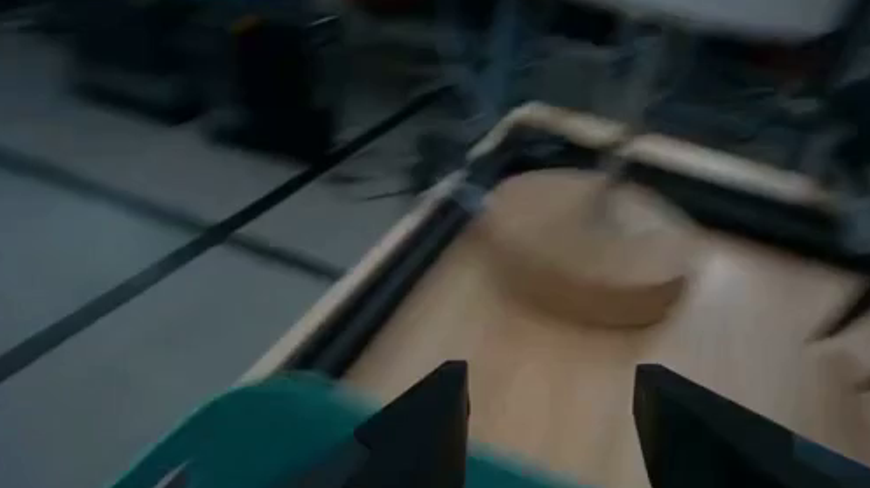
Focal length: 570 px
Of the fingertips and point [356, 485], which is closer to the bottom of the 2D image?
Point [356, 485].
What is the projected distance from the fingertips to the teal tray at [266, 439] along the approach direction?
Around 68 millimeters.
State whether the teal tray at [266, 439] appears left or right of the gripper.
Left.
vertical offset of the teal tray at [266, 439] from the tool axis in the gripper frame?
Down by 61 millimeters.
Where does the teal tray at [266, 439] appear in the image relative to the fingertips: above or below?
Below.
